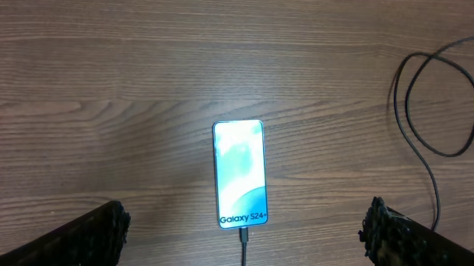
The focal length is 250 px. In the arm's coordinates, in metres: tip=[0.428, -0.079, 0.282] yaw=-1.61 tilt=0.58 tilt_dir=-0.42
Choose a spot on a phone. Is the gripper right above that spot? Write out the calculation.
Phone: at (237, 134)
Where the gripper would land: (201, 163)
Offset right in the image: about 0.051 m
Offset up in the image: about 0.043 m
Image right, in the arm's axes = (cos(yaw), sin(yaw)) = (cos(-1.61), sin(-1.61)) = (-0.039, -0.999)
Image up, in the arm's axes = (-sin(yaw), cos(yaw)) = (0.999, -0.039)
Move = offset right * image right + offset up * image up = 0.051 * (-0.039, -0.999) + 0.043 * (0.999, -0.039) = (0.041, -0.053) m
Goal = tip + move = (0.428, -0.079) + (0.041, -0.053) = (0.469, -0.132) m
Distance to move = sqrt(0.041^2 + (-0.053)^2) = 0.067 m
Lined up (within 0.02 m)? 0.067 >= 0.02, so no
